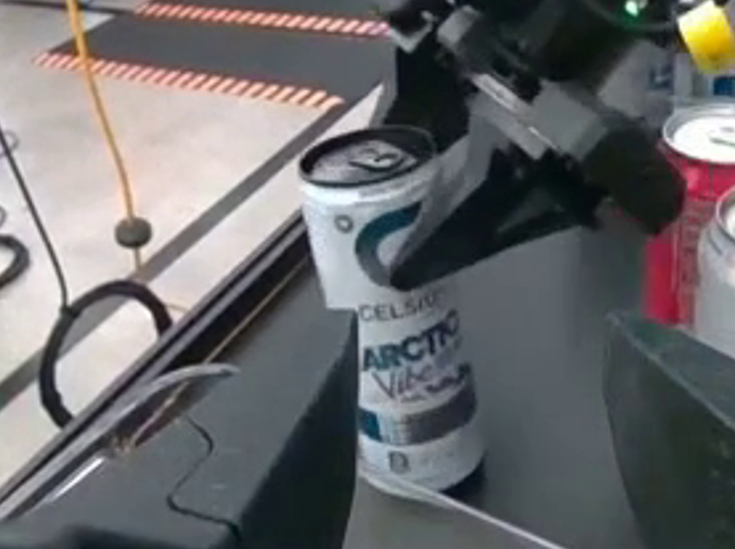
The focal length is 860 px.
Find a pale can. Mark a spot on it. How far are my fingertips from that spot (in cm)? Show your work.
Where the fingertips would meet: pixel (498, 350), depth ≈ 11.0 cm
Pale can: pixel (399, 351), depth ≈ 33.2 cm
Forward = object depth - fingertip depth = 33.2 - 11.0 = 22.2 cm
Right of the fingertips ≈ -1.7 cm
Down from the fingertips ≈ 3.9 cm
Straight-line distance = √(forward² + right² + down²) = √(22.2² + (-1.7)² + 3.9²) = 22.6 cm
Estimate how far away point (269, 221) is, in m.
2.137
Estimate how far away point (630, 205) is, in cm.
26.8
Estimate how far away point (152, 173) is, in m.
2.435
